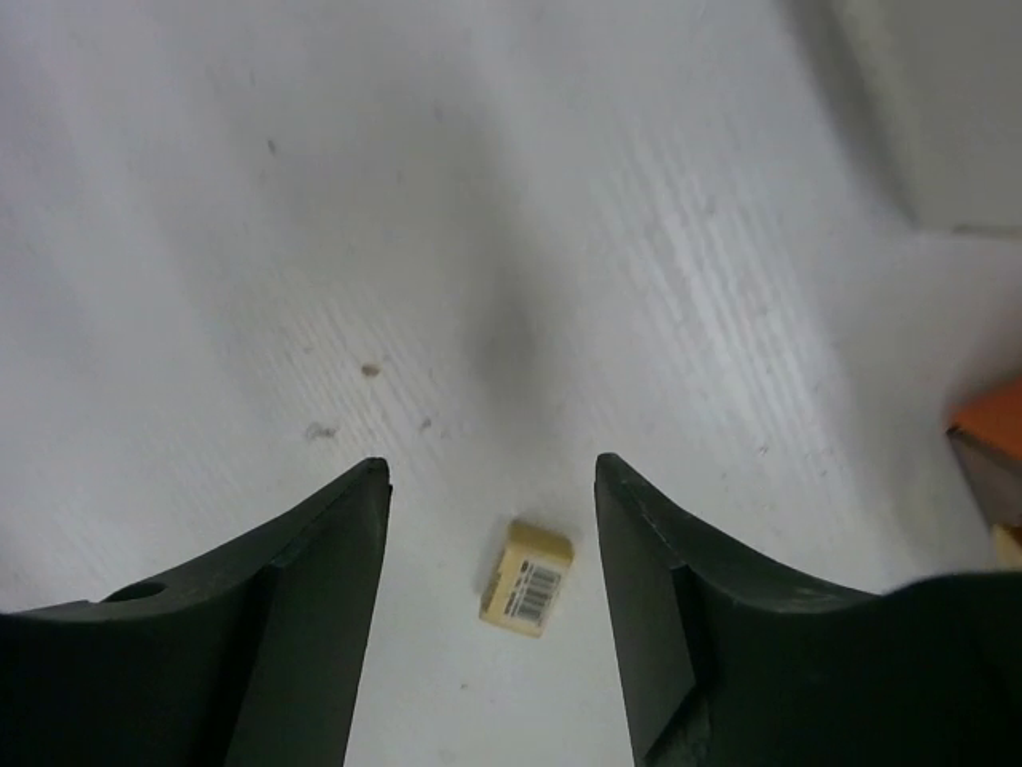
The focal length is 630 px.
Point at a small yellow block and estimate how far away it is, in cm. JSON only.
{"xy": [522, 590], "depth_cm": 20.4}
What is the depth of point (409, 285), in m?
0.19
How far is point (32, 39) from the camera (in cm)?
17.4
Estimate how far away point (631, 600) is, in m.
0.10
